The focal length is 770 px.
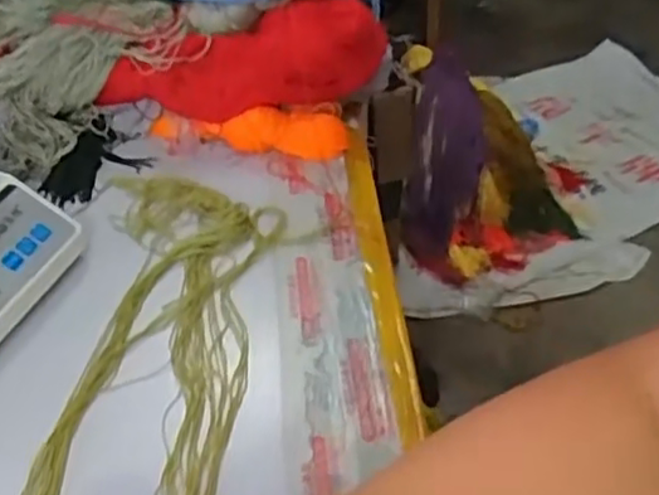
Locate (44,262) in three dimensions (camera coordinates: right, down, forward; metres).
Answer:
(-0.206, 0.011, 0.543)

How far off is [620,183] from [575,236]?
0.645 ft

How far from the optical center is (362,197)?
2.111 ft

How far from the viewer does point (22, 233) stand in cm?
54.8

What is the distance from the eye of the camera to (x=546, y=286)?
1383 mm

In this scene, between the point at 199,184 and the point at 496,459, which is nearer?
the point at 496,459

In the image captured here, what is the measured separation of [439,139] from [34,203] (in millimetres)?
938

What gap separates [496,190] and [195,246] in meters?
0.921

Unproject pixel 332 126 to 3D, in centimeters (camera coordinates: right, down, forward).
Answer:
(0.2, -10.6, 67.8)

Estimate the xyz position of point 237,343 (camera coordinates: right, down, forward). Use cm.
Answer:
(-6.4, 6.6, 53.0)

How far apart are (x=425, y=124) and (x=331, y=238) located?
832mm

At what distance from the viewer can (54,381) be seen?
54.1 centimetres

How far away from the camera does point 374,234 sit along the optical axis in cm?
60.8

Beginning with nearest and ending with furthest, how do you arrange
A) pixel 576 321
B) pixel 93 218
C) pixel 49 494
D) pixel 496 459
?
pixel 496 459 → pixel 49 494 → pixel 93 218 → pixel 576 321

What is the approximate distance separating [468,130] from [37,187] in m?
0.923

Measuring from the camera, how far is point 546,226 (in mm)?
1478

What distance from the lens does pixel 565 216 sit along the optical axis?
1.495m

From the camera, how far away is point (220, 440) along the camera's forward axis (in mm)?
479

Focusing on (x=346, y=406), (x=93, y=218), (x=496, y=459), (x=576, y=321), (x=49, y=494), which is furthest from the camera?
(x=576, y=321)

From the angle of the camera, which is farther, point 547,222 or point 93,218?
point 547,222

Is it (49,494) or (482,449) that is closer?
(482,449)

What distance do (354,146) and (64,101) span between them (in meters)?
0.260

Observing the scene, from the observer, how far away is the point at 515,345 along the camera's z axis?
1.316 meters
